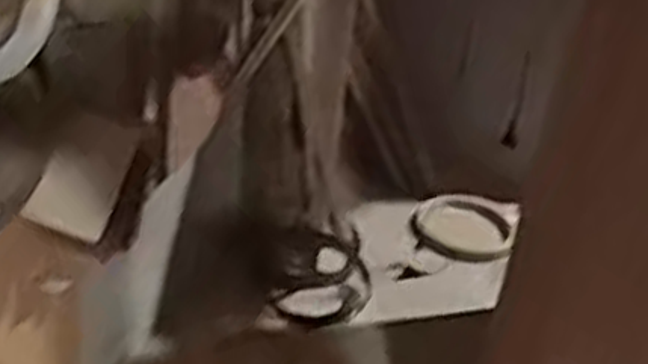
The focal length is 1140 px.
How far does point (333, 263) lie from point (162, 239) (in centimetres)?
44.5

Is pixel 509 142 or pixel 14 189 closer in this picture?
pixel 14 189

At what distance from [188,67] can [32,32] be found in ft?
2.226

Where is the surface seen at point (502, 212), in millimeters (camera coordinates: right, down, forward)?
(383, 65, 2482)

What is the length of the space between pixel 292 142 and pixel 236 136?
0.681ft

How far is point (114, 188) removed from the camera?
61.54 inches

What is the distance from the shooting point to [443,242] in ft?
8.066

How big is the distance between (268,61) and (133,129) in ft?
1.927

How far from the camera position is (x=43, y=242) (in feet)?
5.088

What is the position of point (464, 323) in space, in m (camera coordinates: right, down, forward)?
(0.300, 0.303, 2.467)

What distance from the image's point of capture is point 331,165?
2.479m

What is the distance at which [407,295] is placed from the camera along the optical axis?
2406mm

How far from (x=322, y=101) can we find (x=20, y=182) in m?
1.081

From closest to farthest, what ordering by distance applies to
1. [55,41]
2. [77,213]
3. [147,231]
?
[55,41] < [77,213] < [147,231]

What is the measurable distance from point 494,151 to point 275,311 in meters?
0.571

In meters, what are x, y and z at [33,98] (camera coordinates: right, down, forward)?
(-0.341, -0.098, 1.327)

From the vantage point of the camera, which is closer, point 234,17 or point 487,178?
point 234,17

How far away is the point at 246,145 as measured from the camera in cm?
224.7

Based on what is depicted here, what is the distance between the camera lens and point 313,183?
2450mm

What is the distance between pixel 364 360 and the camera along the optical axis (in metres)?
2.225

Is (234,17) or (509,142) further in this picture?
(509,142)

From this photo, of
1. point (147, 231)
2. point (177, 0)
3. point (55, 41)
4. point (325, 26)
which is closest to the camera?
point (55, 41)

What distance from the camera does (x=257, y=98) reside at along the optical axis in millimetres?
2234
